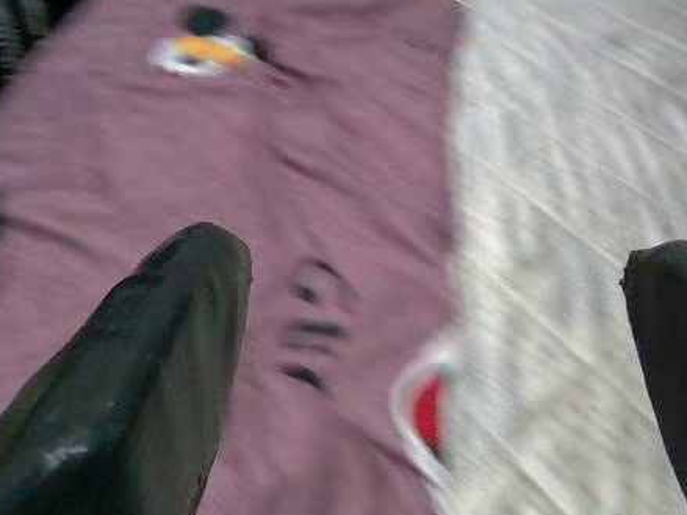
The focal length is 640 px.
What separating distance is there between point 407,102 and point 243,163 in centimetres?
16.9

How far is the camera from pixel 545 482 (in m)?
0.410

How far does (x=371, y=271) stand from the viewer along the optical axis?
473mm

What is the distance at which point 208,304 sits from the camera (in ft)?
0.270

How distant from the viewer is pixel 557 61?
73.2cm

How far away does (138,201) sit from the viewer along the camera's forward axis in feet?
1.723

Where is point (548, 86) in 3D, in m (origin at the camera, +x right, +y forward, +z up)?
(0.231, 0.696, 0.192)

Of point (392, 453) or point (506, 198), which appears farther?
point (506, 198)

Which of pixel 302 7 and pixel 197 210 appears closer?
pixel 197 210

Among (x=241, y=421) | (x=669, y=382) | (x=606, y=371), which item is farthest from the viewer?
(x=606, y=371)

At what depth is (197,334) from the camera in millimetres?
78

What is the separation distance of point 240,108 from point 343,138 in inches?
4.19

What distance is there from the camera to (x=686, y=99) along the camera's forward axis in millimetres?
703

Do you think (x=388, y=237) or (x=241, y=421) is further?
(x=388, y=237)

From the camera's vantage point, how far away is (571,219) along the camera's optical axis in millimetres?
563

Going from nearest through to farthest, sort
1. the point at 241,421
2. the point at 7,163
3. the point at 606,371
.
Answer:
1. the point at 241,421
2. the point at 606,371
3. the point at 7,163

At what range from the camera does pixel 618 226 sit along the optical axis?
1.846 feet

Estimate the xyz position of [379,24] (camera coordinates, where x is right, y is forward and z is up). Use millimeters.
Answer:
(40, 699, 260)

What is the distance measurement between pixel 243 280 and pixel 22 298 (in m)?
0.414

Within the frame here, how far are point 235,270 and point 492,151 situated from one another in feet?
1.821

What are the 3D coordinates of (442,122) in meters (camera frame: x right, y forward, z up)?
(0.094, 0.600, 0.128)

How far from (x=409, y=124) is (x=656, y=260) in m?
0.509

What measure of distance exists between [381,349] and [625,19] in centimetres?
64.7
